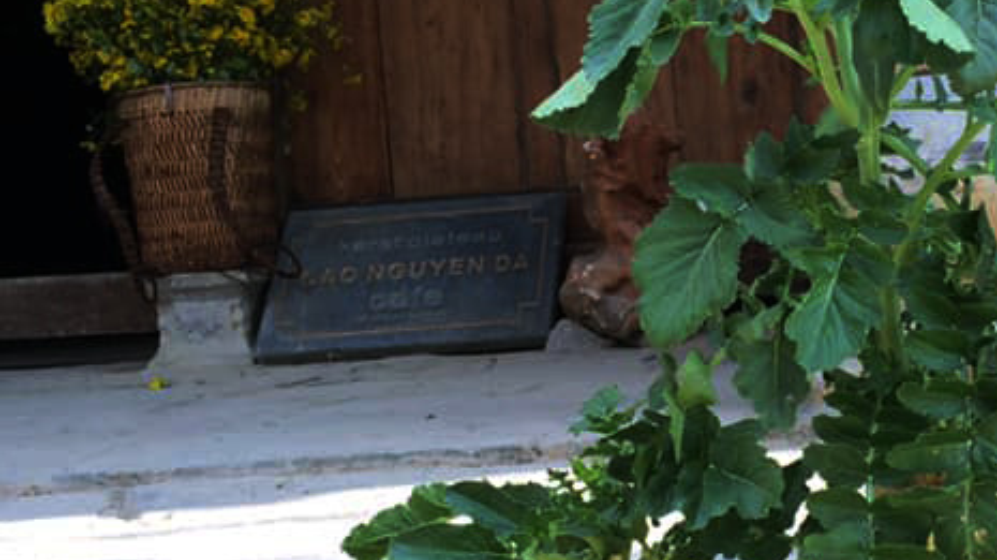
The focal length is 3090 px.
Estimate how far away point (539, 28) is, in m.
3.683
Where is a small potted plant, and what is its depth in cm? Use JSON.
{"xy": [800, 262], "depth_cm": 130.2}
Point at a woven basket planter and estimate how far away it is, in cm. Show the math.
Pixel: (200, 174)
Endpoints: (187, 84), (215, 267)
Span in pixels = √((215 − 187)² + (267 − 84)²) = 185 px
Real span ≈ 20.3 cm
Distance from the camera = focal length × real span / span in pixels = 3090 × 20.3 / 185 = 339.1 cm
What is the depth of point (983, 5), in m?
1.297
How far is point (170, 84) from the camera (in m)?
3.400
